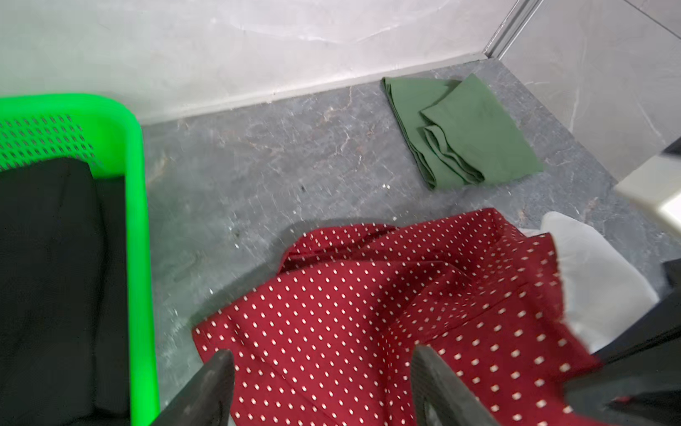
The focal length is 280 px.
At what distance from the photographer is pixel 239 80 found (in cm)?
45.1

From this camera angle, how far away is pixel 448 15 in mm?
572

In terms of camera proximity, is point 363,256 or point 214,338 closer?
point 214,338

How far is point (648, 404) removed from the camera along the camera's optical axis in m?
0.15

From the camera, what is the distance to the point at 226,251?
338mm

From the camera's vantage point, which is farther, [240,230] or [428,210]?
[428,210]

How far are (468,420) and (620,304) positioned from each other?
15.1 cm

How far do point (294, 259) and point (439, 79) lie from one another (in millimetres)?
487

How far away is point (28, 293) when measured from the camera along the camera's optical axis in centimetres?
24.3

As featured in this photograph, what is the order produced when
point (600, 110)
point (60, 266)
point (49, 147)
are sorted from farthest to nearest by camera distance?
point (600, 110), point (49, 147), point (60, 266)

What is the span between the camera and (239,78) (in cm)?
44.7

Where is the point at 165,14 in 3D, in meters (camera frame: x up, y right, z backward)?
(0.231, -0.219, -0.330)

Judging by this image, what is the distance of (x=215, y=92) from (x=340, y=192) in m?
0.26

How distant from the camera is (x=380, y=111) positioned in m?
0.52

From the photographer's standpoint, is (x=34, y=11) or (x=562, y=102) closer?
(x=34, y=11)

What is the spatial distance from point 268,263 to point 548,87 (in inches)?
29.23

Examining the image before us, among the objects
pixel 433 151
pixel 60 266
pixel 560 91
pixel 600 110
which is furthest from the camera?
pixel 560 91

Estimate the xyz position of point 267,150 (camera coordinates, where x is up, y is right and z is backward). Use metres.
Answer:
(0.090, -0.114, -0.421)

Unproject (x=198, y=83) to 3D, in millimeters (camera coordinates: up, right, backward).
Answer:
(190, -222, -419)

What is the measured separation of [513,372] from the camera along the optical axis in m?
0.18

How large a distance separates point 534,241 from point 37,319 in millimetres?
427

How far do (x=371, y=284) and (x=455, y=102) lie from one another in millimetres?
397

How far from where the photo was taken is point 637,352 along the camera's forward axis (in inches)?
5.62
